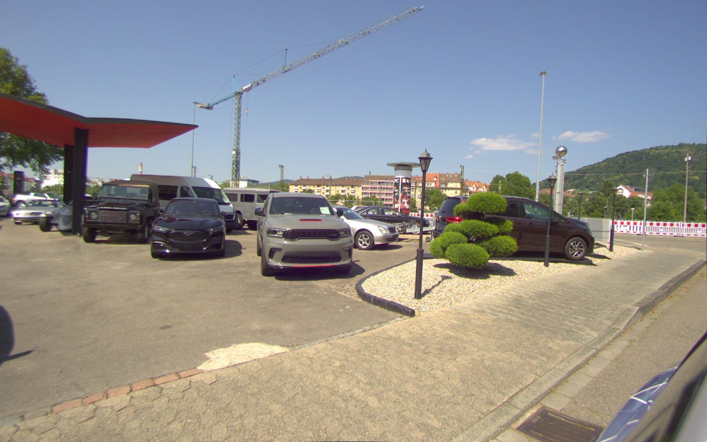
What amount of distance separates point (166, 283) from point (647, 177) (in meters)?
17.2

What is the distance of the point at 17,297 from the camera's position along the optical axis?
539 cm

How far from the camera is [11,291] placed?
5.76m

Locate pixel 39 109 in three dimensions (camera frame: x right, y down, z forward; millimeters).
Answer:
(-9432, -3142, 11166)

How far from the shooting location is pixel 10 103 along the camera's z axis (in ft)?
36.2

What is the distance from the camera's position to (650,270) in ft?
30.2

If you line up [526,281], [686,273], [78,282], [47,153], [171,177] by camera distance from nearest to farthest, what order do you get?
[78,282] < [526,281] < [686,273] < [171,177] < [47,153]

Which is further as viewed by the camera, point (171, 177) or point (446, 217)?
point (171, 177)

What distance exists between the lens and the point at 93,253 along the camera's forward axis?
10.1 meters

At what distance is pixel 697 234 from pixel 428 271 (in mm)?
29654

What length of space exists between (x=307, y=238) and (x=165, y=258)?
4.85 m

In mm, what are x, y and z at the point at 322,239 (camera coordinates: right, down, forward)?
(-528, 434, 7187)

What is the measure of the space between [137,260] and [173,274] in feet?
8.79

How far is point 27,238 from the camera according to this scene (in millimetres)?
11776

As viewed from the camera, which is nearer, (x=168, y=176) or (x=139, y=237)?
(x=139, y=237)

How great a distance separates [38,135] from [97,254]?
9.70m

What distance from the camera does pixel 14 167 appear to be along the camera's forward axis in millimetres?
42368

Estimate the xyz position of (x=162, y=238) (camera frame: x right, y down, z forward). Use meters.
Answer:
(-4.72, 0.53, 9.24)

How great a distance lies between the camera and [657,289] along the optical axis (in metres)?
7.04

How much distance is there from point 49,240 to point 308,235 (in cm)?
974

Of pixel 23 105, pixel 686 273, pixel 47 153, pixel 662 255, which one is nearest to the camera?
pixel 686 273

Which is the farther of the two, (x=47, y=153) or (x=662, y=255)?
(x=47, y=153)

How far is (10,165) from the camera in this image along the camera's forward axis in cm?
4237
